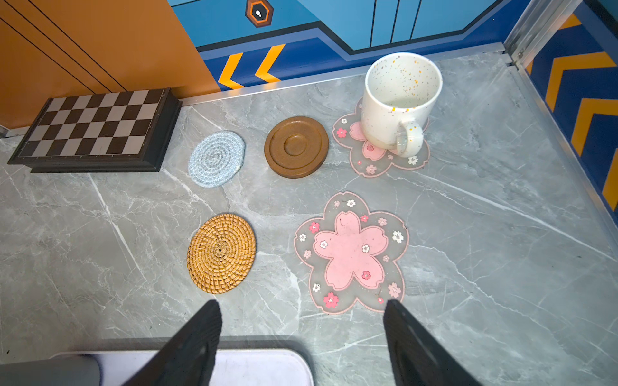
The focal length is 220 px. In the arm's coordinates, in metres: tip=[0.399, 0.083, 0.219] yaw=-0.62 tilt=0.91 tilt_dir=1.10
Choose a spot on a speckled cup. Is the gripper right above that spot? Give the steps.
Speckled cup: at (400, 100)
Going straight down, the gripper lands at: (331, 301)
Error right in the picture: about 0.123 m
Error up in the picture: about 0.268 m
Picture right, in the arm's axes = (cos(yaw), sin(yaw)) = (cos(-0.62), sin(-0.62)) = (0.814, -0.581)
Picture up, in the arm's axes = (-sin(yaw), cos(yaw)) = (0.581, 0.814)
Move = error right * picture right + error up * picture up = 0.123 * (0.814, -0.581) + 0.268 * (0.581, 0.814) = (0.256, 0.147) m
Target = tip + move = (0.399, 0.083) + (0.256, 0.147) = (0.655, 0.230) m
Length of the move = sqrt(0.256^2 + 0.147^2) = 0.295 m
Lined up (within 0.02 m)? 0.295 >= 0.02, so no
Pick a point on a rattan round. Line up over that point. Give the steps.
Rattan round: at (220, 254)
Going straight down, the gripper lands at: (331, 301)
Error right in the picture: about -0.159 m
Error up in the picture: about 0.055 m
Picture right, in the arm's axes = (cos(yaw), sin(yaw)) = (cos(-0.62), sin(-0.62)) = (0.814, -0.581)
Picture up, in the arm's axes = (-sin(yaw), cos(yaw)) = (0.581, 0.814)
Move = error right * picture right + error up * picture up = -0.159 * (0.814, -0.581) + 0.055 * (0.581, 0.814) = (-0.097, 0.137) m
Target = tip + move = (0.399, 0.083) + (-0.097, 0.137) = (0.302, 0.220) m
Length of the move = sqrt((-0.097)^2 + 0.137^2) = 0.168 m
Lined up before the move (within 0.02 m)? 0.168 >= 0.02, so no
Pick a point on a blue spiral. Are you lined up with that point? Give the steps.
Blue spiral: at (217, 158)
Going straight down, the gripper lands at: (331, 301)
Error right in the picture: about -0.191 m
Error up in the picture: about 0.210 m
Picture right, in the arm's axes = (cos(yaw), sin(yaw)) = (cos(-0.62), sin(-0.62)) = (0.814, -0.581)
Picture up, in the arm's axes = (-sin(yaw), cos(yaw)) = (0.581, 0.814)
Move = error right * picture right + error up * picture up = -0.191 * (0.814, -0.581) + 0.210 * (0.581, 0.814) = (-0.033, 0.282) m
Target = tip + move = (0.399, 0.083) + (-0.033, 0.282) = (0.366, 0.365) m
Length of the move = sqrt((-0.033)^2 + 0.282^2) = 0.284 m
Lined up (within 0.02 m)? 0.284 >= 0.02, so no
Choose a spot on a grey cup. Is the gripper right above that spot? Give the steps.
Grey cup: at (50, 371)
Going straight down, the gripper lands at: (331, 301)
Error right in the picture: about -0.322 m
Error up in the picture: about -0.072 m
Picture right, in the arm's axes = (cos(yaw), sin(yaw)) = (cos(-0.62), sin(-0.62)) = (0.814, -0.581)
Picture up, in the arm's axes = (-sin(yaw), cos(yaw)) = (0.581, 0.814)
Move = error right * picture right + error up * picture up = -0.322 * (0.814, -0.581) + (-0.072) * (0.581, 0.814) = (-0.304, 0.128) m
Target = tip + move = (0.399, 0.083) + (-0.304, 0.128) = (0.095, 0.211) m
Length of the move = sqrt((-0.304)^2 + 0.128^2) = 0.330 m
Lined up (within 0.02 m)? 0.330 >= 0.02, so no
